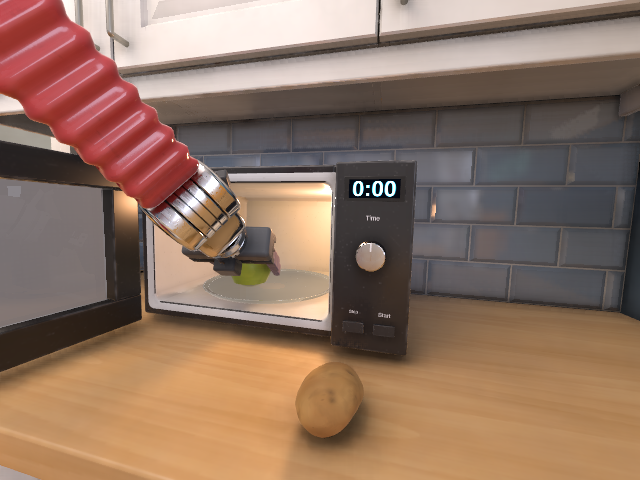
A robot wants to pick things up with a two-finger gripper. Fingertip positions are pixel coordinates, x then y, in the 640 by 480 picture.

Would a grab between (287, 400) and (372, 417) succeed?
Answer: Yes

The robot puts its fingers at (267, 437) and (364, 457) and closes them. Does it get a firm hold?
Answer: No

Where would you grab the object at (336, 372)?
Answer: [[293, 395], [371, 412]]

